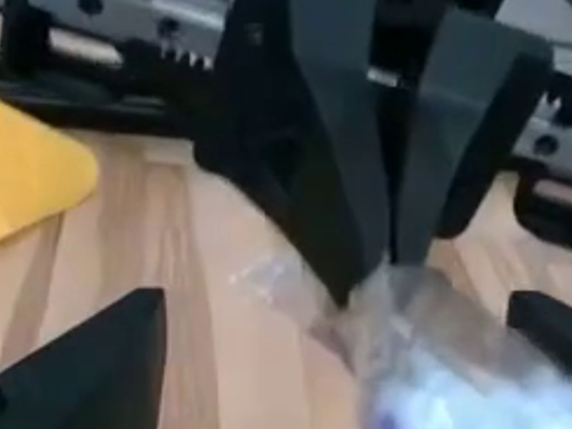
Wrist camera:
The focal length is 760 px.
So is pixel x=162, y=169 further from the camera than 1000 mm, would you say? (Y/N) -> N
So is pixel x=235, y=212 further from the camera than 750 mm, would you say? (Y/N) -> N
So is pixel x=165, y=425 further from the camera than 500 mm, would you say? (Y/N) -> N
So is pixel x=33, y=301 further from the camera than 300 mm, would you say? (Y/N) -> Y
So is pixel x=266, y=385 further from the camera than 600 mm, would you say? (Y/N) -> N
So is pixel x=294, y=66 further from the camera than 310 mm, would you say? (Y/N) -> N
